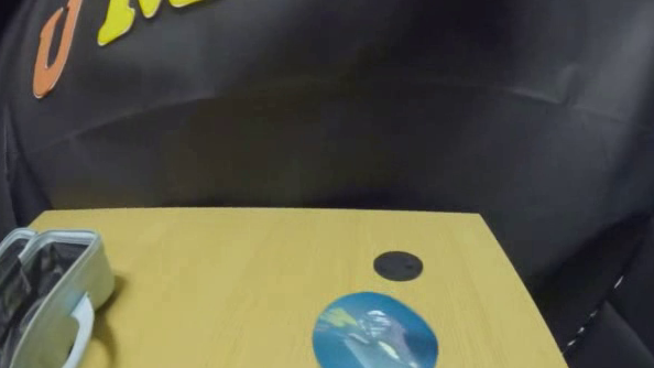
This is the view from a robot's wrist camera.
which one is more distant the spot at pixel 374,15 or the spot at pixel 425,261
the spot at pixel 374,15
In this photo, does the spot at pixel 587,255 lie less than 30 cm from the point the shot was taken from? (Y/N)
N
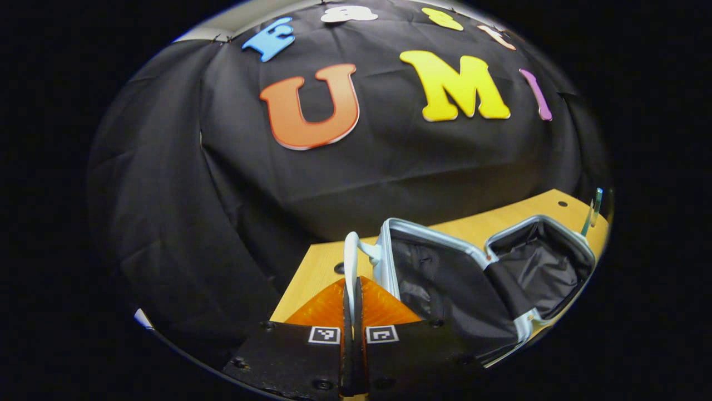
In this photo, does the spot at pixel 241,138 lie less than 96 cm from the point the shot was taken from? (Y/N)
Y
